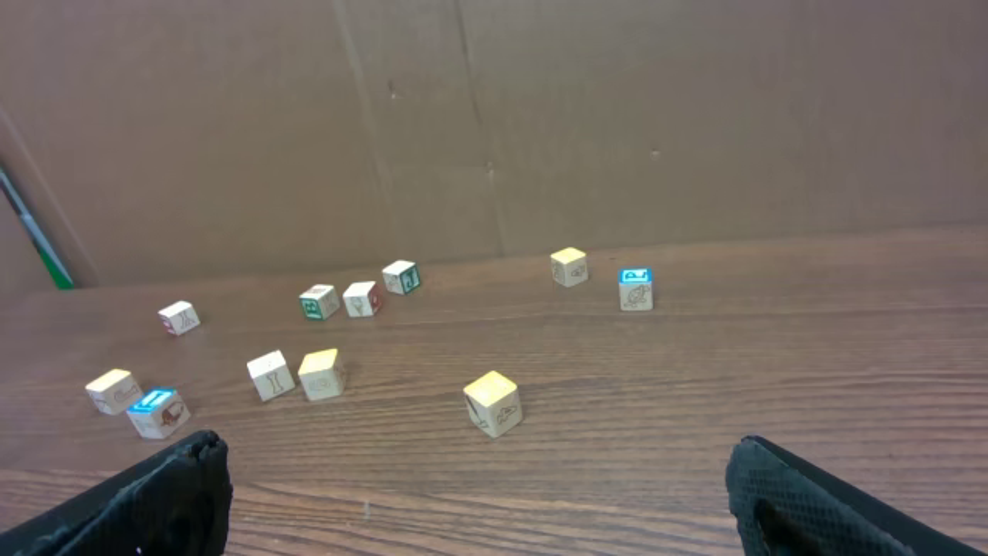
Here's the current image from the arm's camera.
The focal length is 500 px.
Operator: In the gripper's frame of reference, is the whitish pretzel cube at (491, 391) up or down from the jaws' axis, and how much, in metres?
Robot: 0.15 metres down.
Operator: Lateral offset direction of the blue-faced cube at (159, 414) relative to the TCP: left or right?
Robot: Left.
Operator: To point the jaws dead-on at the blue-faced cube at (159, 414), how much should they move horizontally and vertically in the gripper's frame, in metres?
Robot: 0.28 metres left; 0.21 metres down.
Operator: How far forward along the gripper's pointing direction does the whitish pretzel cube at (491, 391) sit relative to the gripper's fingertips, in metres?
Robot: 0.22 metres.
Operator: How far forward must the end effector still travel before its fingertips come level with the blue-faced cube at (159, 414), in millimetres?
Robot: 261 millimetres.
